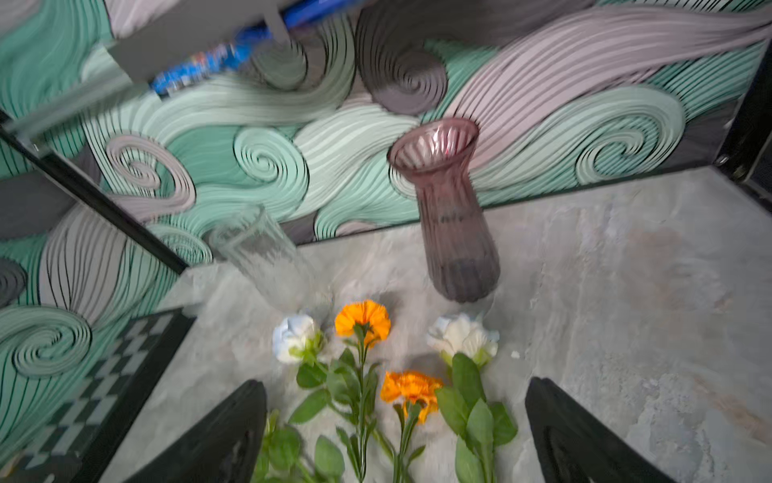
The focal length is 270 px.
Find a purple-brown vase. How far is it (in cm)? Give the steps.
Pixel: (467, 280)
Opposite edges: (430, 123), (457, 301)
Apparent span = sqrt((457 - 430)**2 + (301 - 123)**2) = 180 px
Actual span ~ 21.8 cm
Distance = focal length * actual span / apparent span = 270 * 21.8 / 180 = 32.7 cm
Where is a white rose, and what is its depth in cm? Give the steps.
Pixel: (456, 334)
Opposite edges: (427, 337), (498, 341)
Apparent span = sqrt((498 - 427)**2 + (341 - 337)**2) = 71 px
Actual span ~ 8.0 cm
Distance = focal length * actual span / apparent span = 270 * 8.0 / 71 = 30.4 cm
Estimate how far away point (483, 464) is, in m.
0.247
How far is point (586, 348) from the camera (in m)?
0.299
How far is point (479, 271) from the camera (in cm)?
34.8
